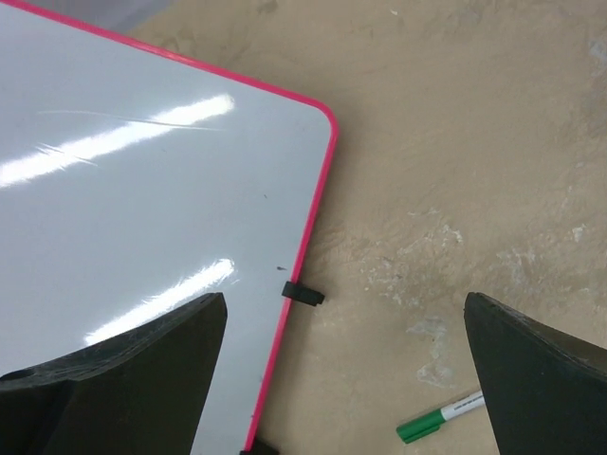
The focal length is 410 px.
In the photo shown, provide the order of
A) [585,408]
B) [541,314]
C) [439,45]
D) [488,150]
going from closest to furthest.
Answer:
1. [585,408]
2. [541,314]
3. [488,150]
4. [439,45]

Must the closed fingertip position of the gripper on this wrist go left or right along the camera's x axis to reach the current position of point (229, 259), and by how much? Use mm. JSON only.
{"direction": "left", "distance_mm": 74}

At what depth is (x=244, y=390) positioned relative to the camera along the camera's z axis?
1.166 ft

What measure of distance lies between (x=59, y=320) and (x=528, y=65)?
16.61 inches

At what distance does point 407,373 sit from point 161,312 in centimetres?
20.7

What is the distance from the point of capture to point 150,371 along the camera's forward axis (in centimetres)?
9.7

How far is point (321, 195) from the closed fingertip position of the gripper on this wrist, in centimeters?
21.0

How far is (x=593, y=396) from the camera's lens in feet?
0.211

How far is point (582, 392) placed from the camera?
0.067 meters

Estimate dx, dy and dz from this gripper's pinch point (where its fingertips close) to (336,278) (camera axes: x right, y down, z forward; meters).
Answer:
(0.016, 0.017, 0.220)

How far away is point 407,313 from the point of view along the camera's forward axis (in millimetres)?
337

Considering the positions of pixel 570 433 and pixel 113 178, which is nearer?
pixel 570 433

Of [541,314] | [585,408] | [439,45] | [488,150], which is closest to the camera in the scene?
[585,408]

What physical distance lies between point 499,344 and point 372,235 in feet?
0.821

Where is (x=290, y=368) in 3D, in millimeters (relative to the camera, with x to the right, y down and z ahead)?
(-11, 129, 378)

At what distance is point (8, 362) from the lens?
13.29 inches

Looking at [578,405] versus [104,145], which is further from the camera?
[104,145]

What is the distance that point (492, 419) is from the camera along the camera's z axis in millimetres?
113

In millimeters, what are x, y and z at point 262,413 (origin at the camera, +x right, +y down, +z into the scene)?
(-38, 174, 387)

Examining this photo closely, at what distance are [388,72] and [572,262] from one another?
220 millimetres

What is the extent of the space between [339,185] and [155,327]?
0.282 metres

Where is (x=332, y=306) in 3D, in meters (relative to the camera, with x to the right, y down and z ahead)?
(0.026, 0.071, 0.366)

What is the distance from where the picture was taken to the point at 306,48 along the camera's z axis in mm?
403

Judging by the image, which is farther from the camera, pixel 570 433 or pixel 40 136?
pixel 40 136

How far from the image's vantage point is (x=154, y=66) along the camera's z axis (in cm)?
33.1

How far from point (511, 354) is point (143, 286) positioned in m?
0.304

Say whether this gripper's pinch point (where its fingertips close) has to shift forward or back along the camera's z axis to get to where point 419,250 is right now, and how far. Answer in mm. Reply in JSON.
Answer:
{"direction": "forward", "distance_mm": 190}
